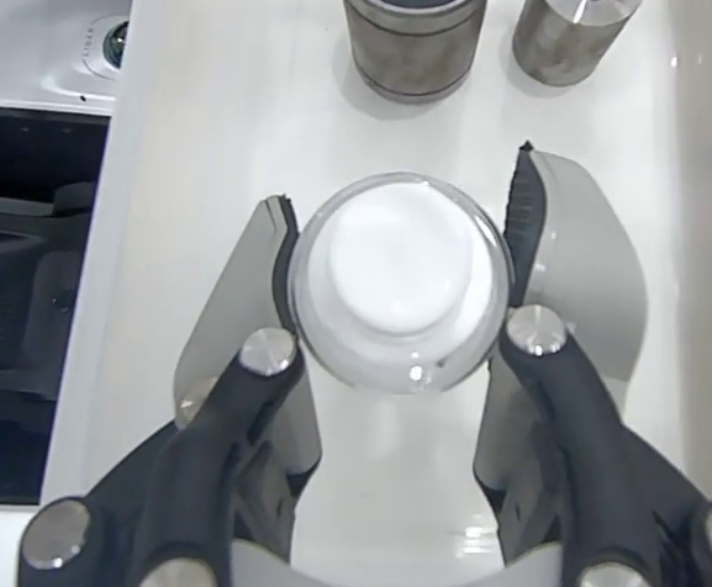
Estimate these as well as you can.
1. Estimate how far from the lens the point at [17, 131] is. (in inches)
20.8 inches.
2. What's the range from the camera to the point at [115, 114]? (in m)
0.142 metres.
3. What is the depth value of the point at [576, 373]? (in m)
0.083 metres.
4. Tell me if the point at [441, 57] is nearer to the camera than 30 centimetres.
Yes.
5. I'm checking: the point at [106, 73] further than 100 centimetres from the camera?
No.
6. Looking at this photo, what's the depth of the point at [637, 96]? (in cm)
22.9 centimetres.
